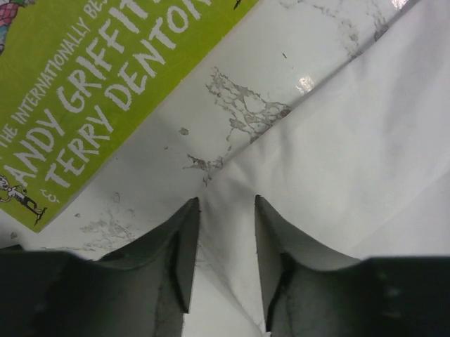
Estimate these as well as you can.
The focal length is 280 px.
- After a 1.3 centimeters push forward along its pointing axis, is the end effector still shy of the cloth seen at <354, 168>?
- Yep.
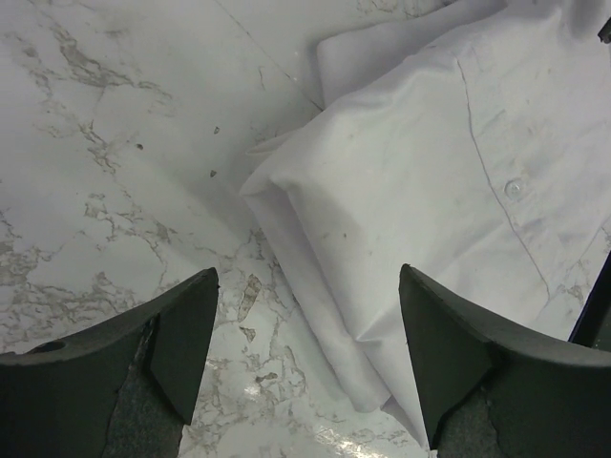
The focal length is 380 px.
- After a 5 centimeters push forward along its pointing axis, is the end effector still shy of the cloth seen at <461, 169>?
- Yep.
